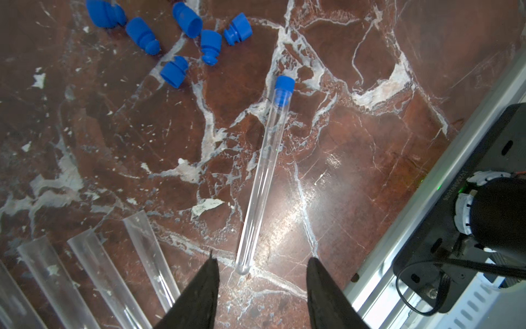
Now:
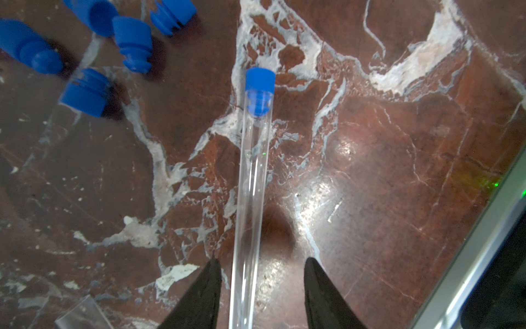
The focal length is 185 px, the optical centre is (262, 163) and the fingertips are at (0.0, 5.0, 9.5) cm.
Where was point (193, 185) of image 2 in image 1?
[229, 145]
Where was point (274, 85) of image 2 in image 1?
[293, 89]
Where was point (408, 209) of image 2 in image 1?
[367, 185]
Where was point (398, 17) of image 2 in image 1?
[373, 61]
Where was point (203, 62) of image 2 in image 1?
[249, 66]
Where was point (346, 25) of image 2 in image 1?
[341, 60]
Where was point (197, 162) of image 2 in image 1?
[234, 129]
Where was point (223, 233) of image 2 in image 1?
[244, 181]
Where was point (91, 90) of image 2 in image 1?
[181, 70]
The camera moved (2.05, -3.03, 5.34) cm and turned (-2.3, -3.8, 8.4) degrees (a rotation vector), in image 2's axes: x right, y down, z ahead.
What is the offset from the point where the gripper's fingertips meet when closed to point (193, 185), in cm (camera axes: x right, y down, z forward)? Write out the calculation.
In image 1: (229, 145)
Lens distortion: small
With the camera's turn undone = (229, 145) rotated by (2.3, 3.8, -8.4) degrees = (239, 142)
Parallax in x = 239 - 193 = 46 px
Pixels from centre = 239 - 262 = -23 px
Depth = (focal length * move right - pixels from centre * move ahead) / parallax = (185 * 2.05 - (-23) * 5.34) / 46 = (379.25 - (-122.82)) / 46 = 502.07 / 46 = 10.9 cm
Right of the camera = (x - centre x) * depth / focal length = (193 - 262) * 10.9 / 185 = -4.1 cm
Down from the camera = (y - centre y) * depth / focal length = (185 - 163) * 10.9 / 185 = 1.3 cm
Offset = (right, down, depth) - fingertips = (-4.1, 1.3, 10.9) - (0.0, 5.0, 9.5) = (-4.1, -3.7, 1.4) cm
Would the fingertips close on that exact spot? no
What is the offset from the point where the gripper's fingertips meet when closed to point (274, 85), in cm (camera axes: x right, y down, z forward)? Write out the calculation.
In image 1: (293, 89)
Lens distortion: small, but non-square pixels can throw off triangulation
Depth: about 9.6 cm
Right of the camera: about 0.6 cm
Down from the camera: about -3.8 cm
Offset = (right, down, depth) - fingertips = (0.6, -3.8, 9.6) - (0.0, 5.0, 9.5) = (0.6, -8.8, 0.1) cm
Would the fingertips close on that exact spot? no
